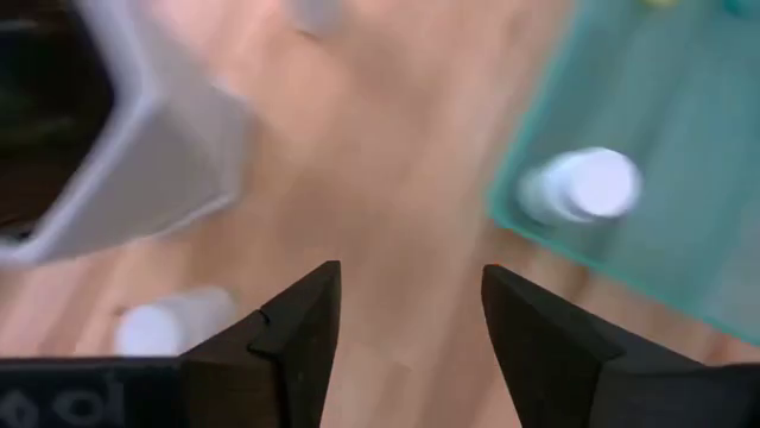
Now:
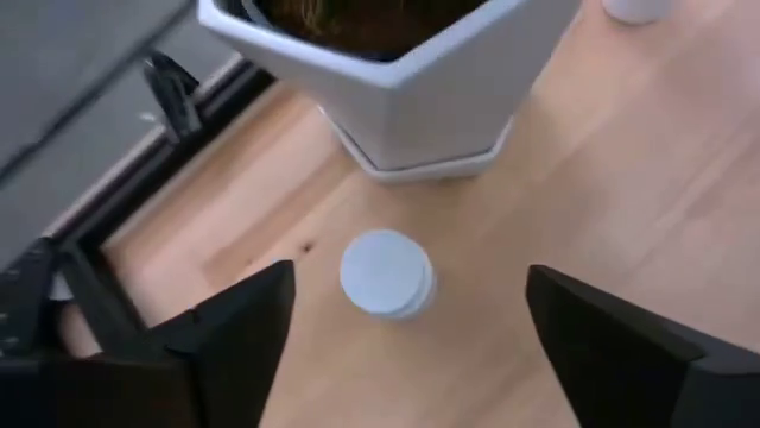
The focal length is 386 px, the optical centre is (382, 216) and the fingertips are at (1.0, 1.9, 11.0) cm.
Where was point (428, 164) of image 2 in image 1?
[180, 219]
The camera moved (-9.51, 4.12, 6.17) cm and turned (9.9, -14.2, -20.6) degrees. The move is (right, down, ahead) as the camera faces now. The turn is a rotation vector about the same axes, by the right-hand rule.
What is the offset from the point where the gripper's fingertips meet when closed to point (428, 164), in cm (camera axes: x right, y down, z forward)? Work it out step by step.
Match in image 1: (180, 219)
Lens distortion: small
Corrected for the turn = (180, 219) rotated by (-9.9, 14.2, 20.6) degrees = (287, 233)
Parallax in x = 287 − 428 = -141 px
Pixels from centre = 287 − 382 = -95 px
Depth = (focal length × move right − pixels from centre × move ahead) ÷ parallax = (386 × (-9.51) − (-95) × 6.17) ÷ (-141) = (-3670.86 − (-586.15)) ÷ (-141) = -3084.71 ÷ (-141) = 21.9 cm
Right of the camera = (x − centre x) × depth ÷ focal length = (428 − 382) × 21.9 ÷ 386 = 2.6 cm
Down from the camera = (y − centre y) × depth ÷ focal length = (164 − 216) × 21.9 ÷ 386 = -3.0 cm
From the fingertips = (right, down, depth) − fingertips = (2.6, -3.0, 21.9) − (1.0, 1.9, 11.0) = (1.6, -4.9, 10.9) cm
Between the fingers? no
